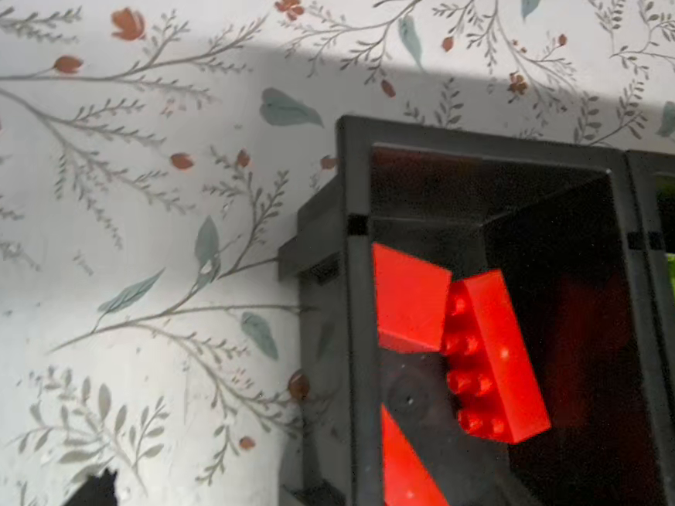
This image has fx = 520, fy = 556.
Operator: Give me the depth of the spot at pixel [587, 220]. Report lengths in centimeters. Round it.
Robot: Approximately 21 centimeters
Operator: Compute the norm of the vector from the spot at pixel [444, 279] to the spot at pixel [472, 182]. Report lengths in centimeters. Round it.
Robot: Approximately 4 centimeters
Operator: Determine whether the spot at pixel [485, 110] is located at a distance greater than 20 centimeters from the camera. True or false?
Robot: True
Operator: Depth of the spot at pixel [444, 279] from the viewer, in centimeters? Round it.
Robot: Approximately 22 centimeters
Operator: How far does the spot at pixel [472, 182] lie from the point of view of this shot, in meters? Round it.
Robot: Approximately 0.21 meters
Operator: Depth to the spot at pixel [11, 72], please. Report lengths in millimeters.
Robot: Approximately 201 millimeters
